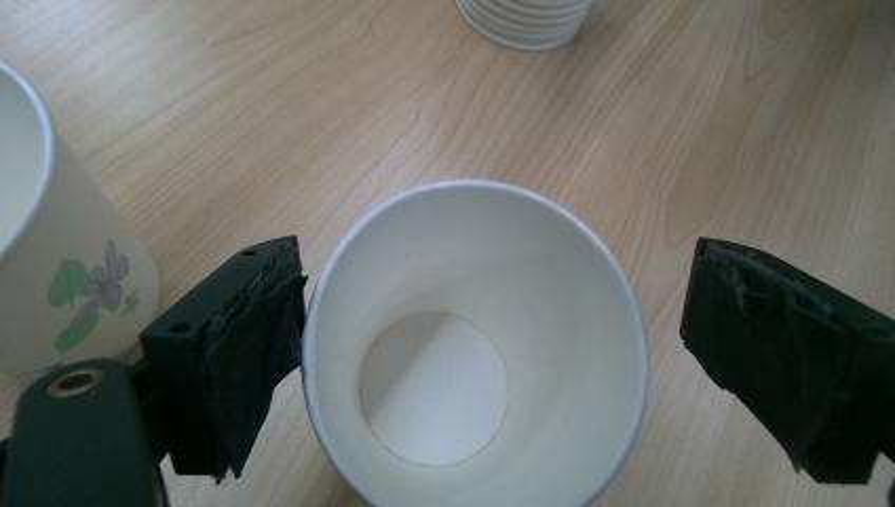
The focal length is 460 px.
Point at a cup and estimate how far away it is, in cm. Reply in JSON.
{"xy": [475, 364], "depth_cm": 13.4}
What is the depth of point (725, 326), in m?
0.08
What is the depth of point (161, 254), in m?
0.17
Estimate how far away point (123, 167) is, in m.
0.18
